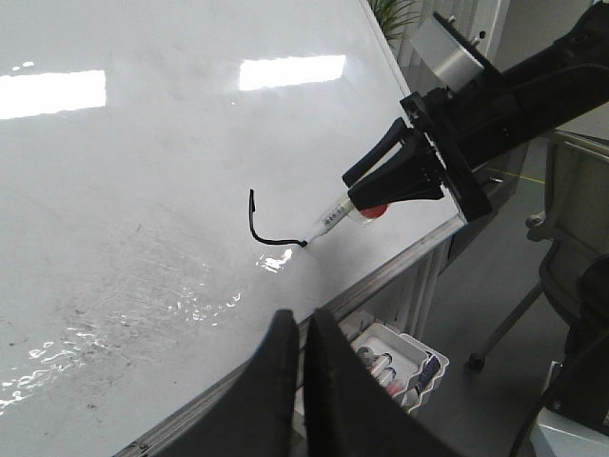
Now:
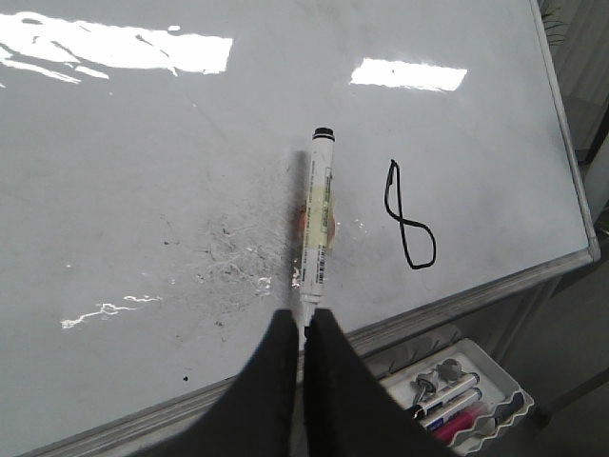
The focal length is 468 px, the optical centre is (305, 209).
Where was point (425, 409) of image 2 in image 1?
hidden
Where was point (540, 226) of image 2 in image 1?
[409, 207]
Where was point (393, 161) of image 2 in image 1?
[251, 189]
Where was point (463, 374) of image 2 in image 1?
[377, 357]
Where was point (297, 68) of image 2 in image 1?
[127, 125]
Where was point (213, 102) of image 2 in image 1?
[37, 184]
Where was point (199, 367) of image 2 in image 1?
[79, 455]
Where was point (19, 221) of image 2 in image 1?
out of view
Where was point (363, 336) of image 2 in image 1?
hidden
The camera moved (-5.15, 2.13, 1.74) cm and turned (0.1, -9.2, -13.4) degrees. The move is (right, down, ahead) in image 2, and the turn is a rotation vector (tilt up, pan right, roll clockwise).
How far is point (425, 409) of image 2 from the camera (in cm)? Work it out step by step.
Same point in image 1: hidden, so can't triangulate
Depth by eye ≈ 51.3 cm
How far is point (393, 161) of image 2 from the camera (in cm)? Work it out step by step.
Same point in image 1: (251, 189)
Lens distortion: small
Corrected for the turn = (251, 189) rotated by (-0.1, 9.2, 13.4) degrees = (332, 187)
Disparity in x = 332 - 393 = -61 px
Pixels from centre = 332 - 305 = 27 px
Depth = (focal length · move right - pixels from centre · move ahead) / disparity = (468 · (-5.15) - 27 · 1.74) / (-61) = (-2410.2 - 46.98) / (-61) = -2457.18 / (-61) = 40.3 cm
